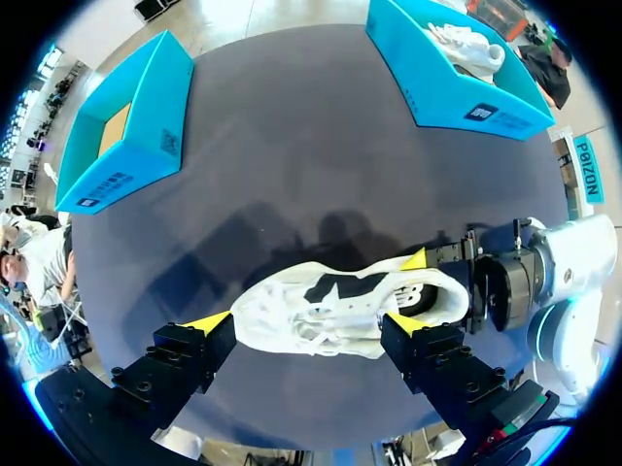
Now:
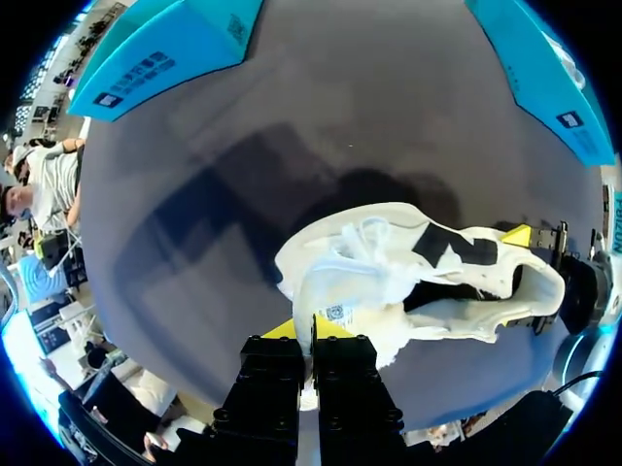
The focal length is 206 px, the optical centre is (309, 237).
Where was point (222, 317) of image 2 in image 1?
hidden
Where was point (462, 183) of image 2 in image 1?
[358, 231]
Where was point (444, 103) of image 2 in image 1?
[333, 165]
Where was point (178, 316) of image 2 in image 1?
hidden
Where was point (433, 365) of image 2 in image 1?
[387, 375]
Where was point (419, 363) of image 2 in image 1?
[371, 376]
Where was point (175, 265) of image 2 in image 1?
hidden
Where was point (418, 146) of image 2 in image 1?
[312, 214]
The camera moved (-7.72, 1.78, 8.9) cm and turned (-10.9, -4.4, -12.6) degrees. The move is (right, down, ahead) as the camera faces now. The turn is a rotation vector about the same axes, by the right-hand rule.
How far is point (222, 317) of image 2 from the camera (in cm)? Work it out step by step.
Same point in image 1: hidden, so can't triangulate
Depth by eye ≈ 25.1 cm
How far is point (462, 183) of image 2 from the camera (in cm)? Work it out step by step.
Same point in image 1: (358, 231)
Lens distortion: too large to triangulate
Depth by eye ≈ 17.8 cm
